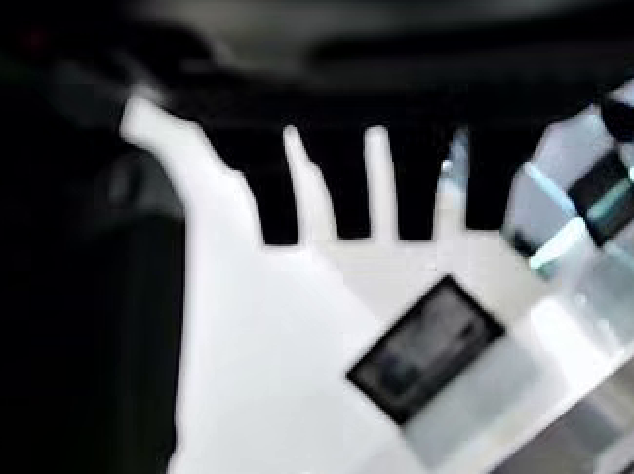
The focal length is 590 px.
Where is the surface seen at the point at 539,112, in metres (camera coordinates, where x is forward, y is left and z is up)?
(0.070, -0.028, 0.016)

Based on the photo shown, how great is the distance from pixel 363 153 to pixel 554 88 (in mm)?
54

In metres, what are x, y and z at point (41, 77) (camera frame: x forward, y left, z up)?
(0.063, 0.026, 0.016)

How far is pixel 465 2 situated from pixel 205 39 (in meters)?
0.024

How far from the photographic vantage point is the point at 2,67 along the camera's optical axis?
62mm

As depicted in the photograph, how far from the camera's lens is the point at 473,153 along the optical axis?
0.114 metres

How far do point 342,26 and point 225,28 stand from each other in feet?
0.035

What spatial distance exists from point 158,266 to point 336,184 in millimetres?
62

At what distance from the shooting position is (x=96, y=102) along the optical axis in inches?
2.62

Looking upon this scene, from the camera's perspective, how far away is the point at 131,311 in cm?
6.5

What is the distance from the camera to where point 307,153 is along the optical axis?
11.5cm

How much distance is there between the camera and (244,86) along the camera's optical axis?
6.6cm

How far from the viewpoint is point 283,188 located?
0.131 m

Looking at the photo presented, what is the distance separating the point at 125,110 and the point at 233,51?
18 millimetres

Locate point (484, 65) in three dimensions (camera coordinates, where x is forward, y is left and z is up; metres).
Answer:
(0.058, -0.017, 0.017)

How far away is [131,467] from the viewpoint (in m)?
0.069

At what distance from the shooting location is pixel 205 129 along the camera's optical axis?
108mm
